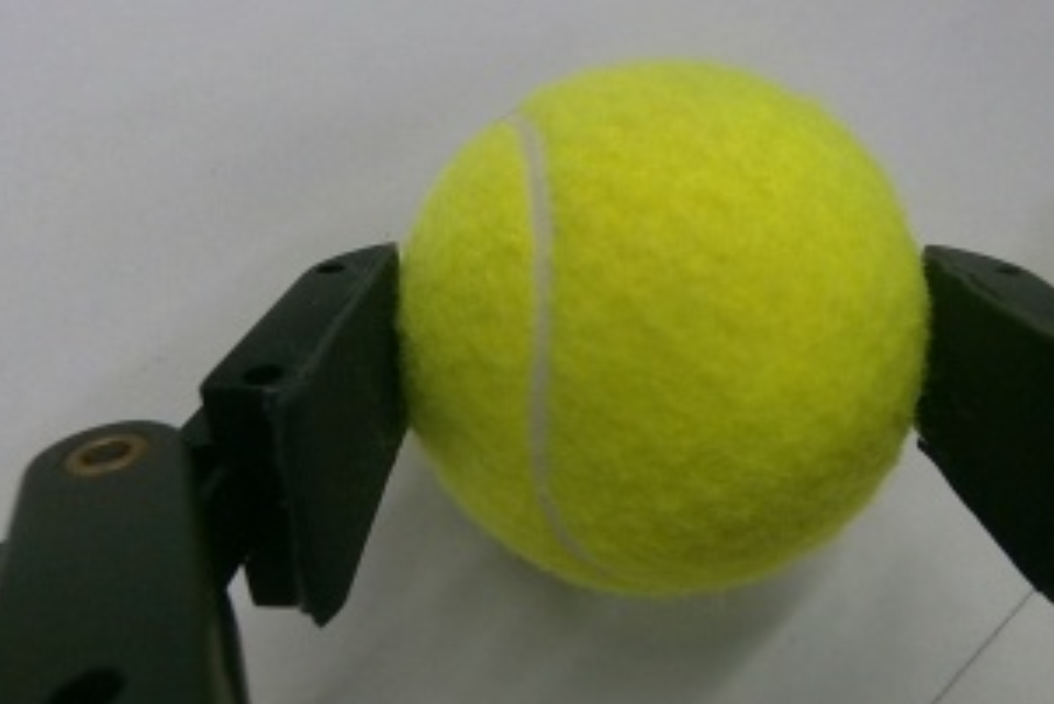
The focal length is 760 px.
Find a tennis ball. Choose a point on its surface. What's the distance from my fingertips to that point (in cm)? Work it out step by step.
Where the fingertips would meet: at (642, 331), depth ≈ 10.8 cm
Tennis ball: at (663, 309), depth ≈ 7.8 cm
Forward = object depth − fingertip depth = 7.8 − 10.8 = -3.0 cm
Right of the fingertips ≈ 0.1 cm
Down from the fingertips ≈ -0.1 cm
Total distance = √(forward² + right² + down²) = √((-3.0)² + 0.1² + (-0.1)²) = 3.0 cm
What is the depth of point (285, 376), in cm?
7.4
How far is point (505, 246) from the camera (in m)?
0.08
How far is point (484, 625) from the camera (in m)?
0.11
